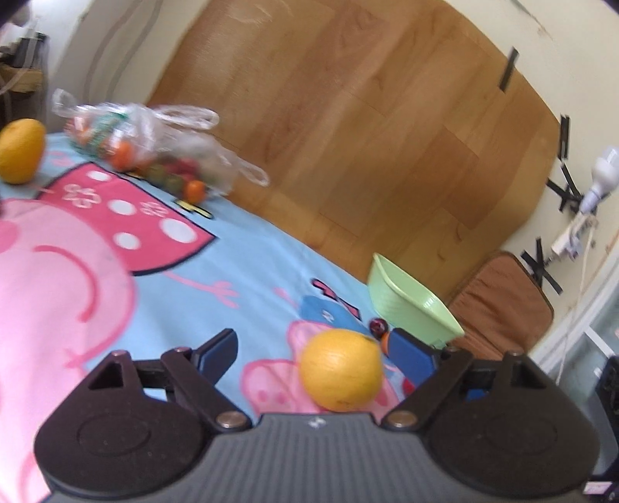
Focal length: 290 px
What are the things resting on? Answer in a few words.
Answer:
A cloth with cartoon pictures
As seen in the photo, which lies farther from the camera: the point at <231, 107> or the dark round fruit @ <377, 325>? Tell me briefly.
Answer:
It's the point at <231, 107>.
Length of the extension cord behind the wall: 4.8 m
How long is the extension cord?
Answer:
The extension cord is 4.8 m long.
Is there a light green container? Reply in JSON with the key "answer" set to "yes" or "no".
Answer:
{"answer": "yes"}
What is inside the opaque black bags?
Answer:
The bags are clear plastic, not opaque black, and hold small colourful produce-like items.
